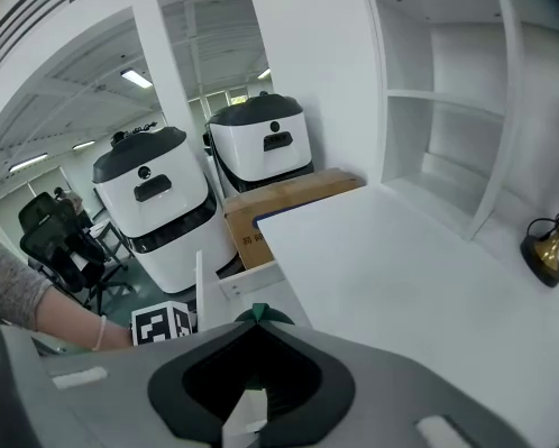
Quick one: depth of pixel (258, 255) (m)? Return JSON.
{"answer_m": 0.805}
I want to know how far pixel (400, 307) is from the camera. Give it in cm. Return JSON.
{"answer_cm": 19.4}
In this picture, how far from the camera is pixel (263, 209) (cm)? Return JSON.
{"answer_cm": 68.8}
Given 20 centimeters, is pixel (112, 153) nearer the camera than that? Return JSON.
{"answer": false}
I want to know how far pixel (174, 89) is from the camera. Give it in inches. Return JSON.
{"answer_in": 41.8}
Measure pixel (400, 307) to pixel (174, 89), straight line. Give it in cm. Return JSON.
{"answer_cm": 182.8}
